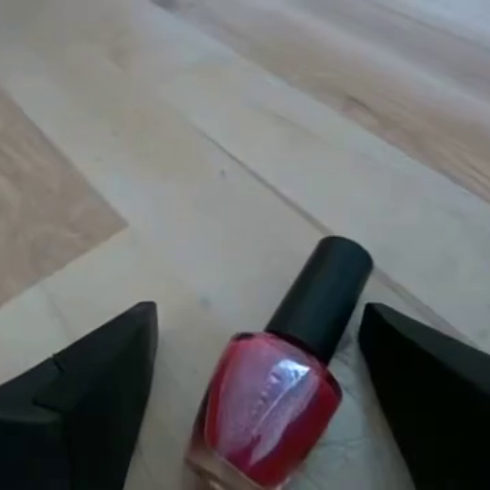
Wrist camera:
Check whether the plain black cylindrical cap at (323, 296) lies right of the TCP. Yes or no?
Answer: Yes.
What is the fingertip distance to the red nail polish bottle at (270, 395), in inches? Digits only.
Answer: 1.1
